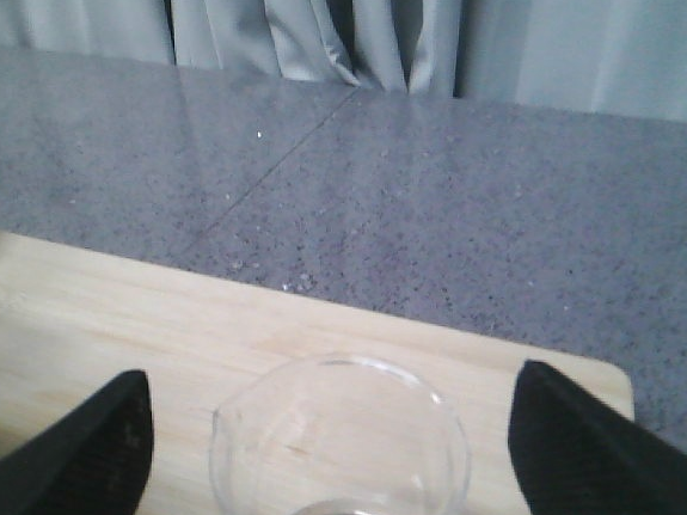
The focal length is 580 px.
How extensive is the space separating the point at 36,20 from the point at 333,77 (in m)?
0.352

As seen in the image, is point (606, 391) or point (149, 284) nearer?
point (606, 391)

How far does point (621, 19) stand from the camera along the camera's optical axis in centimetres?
44.4

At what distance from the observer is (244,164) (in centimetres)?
40.3

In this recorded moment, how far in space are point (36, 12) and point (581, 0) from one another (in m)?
0.550

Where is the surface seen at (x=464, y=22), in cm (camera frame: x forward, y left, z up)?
(49.8, -10.2, 20.0)

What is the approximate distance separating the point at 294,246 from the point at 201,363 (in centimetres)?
11.2

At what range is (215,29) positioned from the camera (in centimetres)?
55.2

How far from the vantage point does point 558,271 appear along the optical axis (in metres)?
0.296

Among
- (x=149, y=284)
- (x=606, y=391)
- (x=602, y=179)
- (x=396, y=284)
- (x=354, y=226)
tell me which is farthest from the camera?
(x=602, y=179)

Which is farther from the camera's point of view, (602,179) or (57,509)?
(602,179)

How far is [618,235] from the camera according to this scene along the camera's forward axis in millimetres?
324

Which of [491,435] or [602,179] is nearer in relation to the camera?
[491,435]

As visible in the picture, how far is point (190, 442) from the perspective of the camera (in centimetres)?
18.7

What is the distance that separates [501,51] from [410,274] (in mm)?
304

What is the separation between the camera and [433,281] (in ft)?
0.948

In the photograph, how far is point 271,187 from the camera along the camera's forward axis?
37.4cm

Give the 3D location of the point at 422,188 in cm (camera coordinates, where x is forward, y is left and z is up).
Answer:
(37.2, -5.0, 4.4)

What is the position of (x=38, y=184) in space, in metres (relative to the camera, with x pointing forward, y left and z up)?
(0.376, 0.196, 0.047)

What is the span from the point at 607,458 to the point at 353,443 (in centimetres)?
11.4

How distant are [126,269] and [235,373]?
0.088 meters

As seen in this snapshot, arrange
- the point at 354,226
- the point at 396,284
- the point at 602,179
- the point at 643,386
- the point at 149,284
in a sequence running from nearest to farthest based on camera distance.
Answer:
the point at 643,386 < the point at 149,284 < the point at 396,284 < the point at 354,226 < the point at 602,179

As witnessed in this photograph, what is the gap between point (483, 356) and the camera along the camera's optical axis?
0.218m
